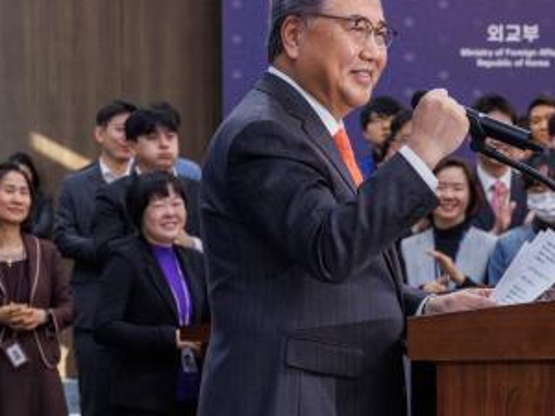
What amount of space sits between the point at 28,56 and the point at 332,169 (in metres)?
13.3

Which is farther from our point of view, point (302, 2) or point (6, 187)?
point (6, 187)

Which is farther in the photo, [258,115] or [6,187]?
[6,187]

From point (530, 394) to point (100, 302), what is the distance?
4.91 m

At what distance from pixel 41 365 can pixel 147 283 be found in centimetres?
101

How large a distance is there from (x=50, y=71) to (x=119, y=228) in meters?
7.13

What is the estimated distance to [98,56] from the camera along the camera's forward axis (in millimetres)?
18290

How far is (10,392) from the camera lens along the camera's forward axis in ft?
34.0

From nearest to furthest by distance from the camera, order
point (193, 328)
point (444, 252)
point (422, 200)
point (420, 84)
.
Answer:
1. point (422, 200)
2. point (193, 328)
3. point (444, 252)
4. point (420, 84)

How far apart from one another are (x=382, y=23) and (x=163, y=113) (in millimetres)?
6728

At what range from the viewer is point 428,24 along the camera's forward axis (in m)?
17.4

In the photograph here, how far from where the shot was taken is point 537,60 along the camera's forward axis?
17.5 m

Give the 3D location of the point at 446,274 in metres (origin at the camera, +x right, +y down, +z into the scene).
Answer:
(0.62, 0.24, 11.09)

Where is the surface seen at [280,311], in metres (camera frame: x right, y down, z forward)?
(0.00, 0.17, 4.98)

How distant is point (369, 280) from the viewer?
511cm

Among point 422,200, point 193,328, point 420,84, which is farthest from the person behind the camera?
point 420,84

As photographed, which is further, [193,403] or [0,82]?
[0,82]

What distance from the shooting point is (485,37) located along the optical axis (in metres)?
17.4

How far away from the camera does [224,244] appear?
508 centimetres

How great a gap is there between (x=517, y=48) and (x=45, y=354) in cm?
740

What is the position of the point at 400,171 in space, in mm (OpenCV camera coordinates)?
(196, -59, 4805)

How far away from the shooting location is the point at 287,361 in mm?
4952

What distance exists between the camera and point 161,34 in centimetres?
1831
